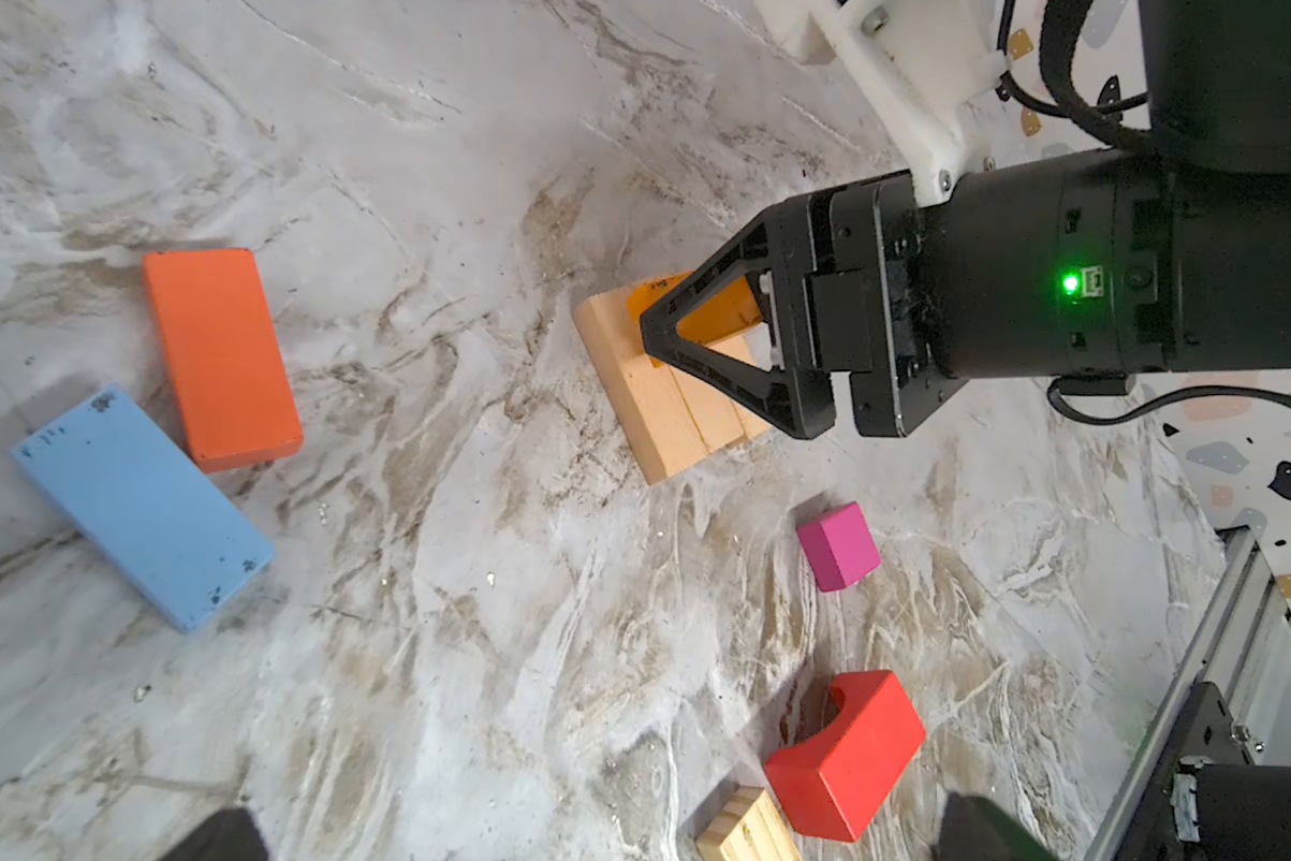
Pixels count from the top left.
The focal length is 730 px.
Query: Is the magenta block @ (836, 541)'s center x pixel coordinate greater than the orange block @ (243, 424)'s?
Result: yes
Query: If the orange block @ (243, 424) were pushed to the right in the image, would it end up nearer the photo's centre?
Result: yes
